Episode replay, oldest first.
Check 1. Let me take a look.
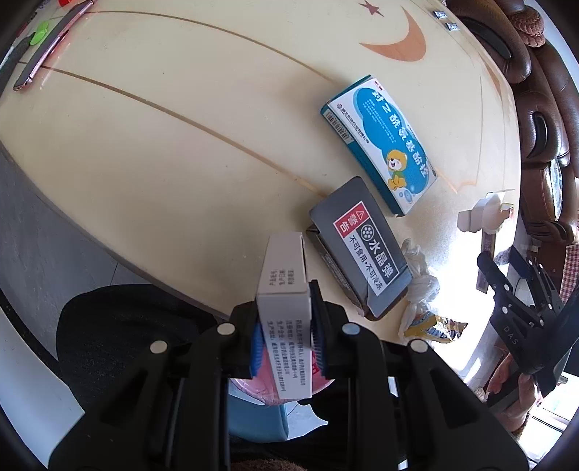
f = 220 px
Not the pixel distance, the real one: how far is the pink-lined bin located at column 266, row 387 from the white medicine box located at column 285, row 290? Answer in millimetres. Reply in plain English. A string stretched from the pink-lined bin located at column 266, row 387 to the white medicine box located at column 285, row 290 would measure 452 millimeters.
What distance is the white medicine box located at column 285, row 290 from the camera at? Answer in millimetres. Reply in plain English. The white medicine box located at column 285, row 290 sits 85 millimeters from the camera.
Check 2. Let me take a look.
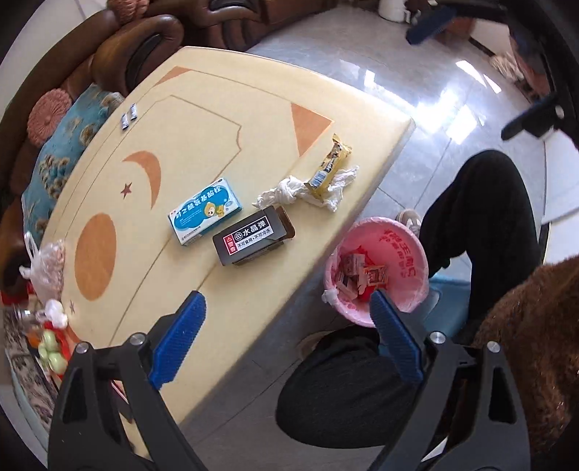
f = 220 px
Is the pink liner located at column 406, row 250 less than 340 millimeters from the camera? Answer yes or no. no
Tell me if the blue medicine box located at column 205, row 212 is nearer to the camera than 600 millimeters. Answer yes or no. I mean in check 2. yes
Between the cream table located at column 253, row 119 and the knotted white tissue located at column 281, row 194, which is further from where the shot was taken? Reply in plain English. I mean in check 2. Checking the knotted white tissue located at column 281, row 194 against the cream table located at column 253, row 119, the farther from the camera turns out to be the cream table.
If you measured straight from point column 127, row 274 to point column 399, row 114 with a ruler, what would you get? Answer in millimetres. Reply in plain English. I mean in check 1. The direct distance between point column 127, row 274 and point column 399, row 114 works out to 749 millimeters.
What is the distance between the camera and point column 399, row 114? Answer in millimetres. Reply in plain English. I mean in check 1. The camera sees point column 399, row 114 at a depth of 157 millimeters.
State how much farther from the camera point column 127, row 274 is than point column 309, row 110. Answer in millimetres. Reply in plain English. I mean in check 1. Along the optical axis, point column 127, row 274 is offset behind point column 309, row 110 by 389 millimeters.
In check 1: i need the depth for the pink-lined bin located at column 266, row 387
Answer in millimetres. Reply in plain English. The pink-lined bin located at column 266, row 387 has a depth from the camera of 408 millimeters.
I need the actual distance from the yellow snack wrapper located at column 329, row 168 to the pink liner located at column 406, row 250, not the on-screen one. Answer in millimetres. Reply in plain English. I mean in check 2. The Euclidean distance from the yellow snack wrapper located at column 329, row 168 to the pink liner located at column 406, row 250 measures 371 millimeters.
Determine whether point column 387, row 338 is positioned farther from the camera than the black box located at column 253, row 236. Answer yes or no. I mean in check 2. no
